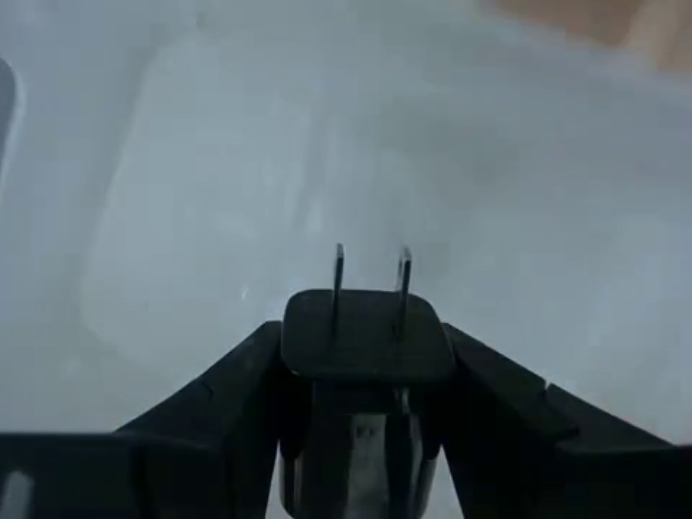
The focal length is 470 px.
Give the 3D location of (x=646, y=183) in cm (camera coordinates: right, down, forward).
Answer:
(9.9, -2.5, 15.9)

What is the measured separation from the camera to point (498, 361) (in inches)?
3.36

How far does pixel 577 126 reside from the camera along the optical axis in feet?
0.52

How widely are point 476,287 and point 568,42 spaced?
8.5cm

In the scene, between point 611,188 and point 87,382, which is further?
point 87,382

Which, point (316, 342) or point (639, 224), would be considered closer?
point (316, 342)

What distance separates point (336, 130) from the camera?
164 millimetres

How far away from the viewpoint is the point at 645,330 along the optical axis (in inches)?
6.47

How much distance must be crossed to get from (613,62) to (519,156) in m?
0.04

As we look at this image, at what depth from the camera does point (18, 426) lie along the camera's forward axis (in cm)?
18.8

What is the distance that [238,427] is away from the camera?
0.200 ft

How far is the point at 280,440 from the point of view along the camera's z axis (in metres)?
0.07

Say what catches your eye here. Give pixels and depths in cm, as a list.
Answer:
- white bin (212,245): 17.2 cm
- small black cube (365,336): 8.4 cm

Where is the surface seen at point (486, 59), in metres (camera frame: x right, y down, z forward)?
(0.046, -0.066, 0.159)

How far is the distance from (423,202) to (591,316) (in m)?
0.07

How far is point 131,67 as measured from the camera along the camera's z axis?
167mm

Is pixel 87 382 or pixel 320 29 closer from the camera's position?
pixel 320 29

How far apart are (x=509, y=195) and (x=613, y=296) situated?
0.162 feet
